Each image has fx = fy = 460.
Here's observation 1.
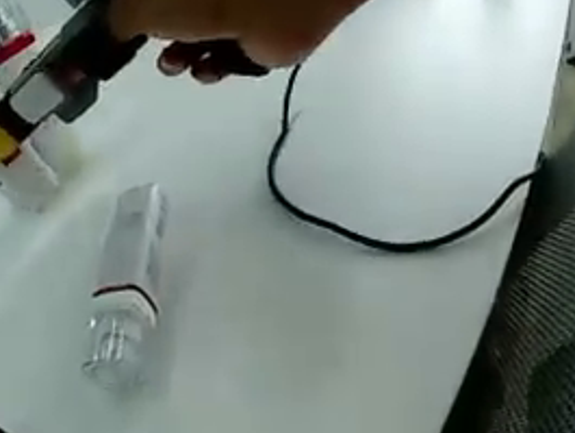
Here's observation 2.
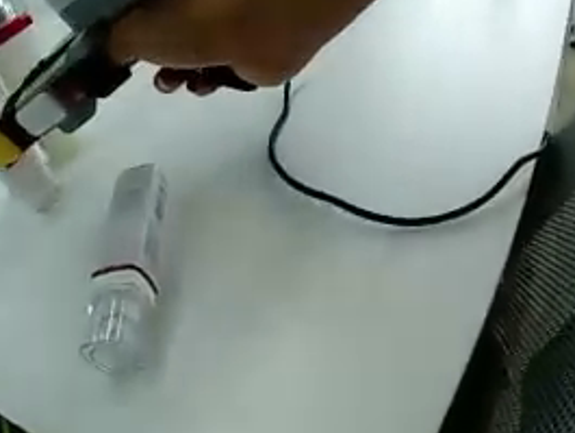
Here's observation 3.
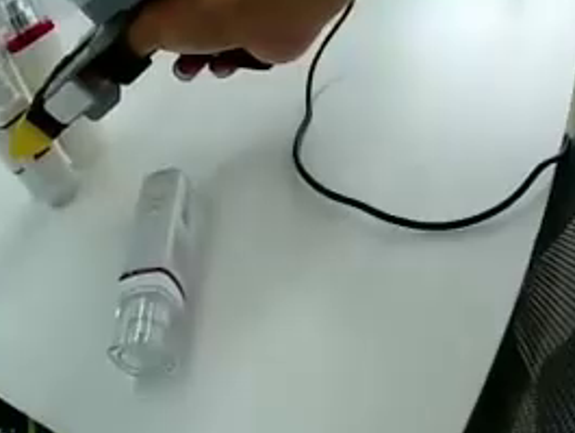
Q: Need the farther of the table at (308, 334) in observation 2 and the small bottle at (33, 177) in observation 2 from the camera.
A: My answer is the small bottle.
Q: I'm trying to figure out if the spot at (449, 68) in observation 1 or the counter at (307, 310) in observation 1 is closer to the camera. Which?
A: It looks like the counter at (307, 310) in observation 1 is nearer.
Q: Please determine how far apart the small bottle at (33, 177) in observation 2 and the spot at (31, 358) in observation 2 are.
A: Approximately 6.1 in.
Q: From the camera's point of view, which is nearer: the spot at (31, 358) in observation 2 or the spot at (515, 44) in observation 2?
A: The spot at (31, 358) in observation 2 is nearer the lens.
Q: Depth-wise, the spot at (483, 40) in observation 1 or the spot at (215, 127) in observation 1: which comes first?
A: Looks like the spot at (215, 127) in observation 1.
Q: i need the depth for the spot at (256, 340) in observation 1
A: I'd estimate 7.9 in.
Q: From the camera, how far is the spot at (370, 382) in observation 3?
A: It's roughly 6.8 in from the lens.
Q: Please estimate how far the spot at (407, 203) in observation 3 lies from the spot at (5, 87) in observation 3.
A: About 11.1 in.
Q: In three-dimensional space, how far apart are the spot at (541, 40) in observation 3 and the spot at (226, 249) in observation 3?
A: I'd say 14.1 in.
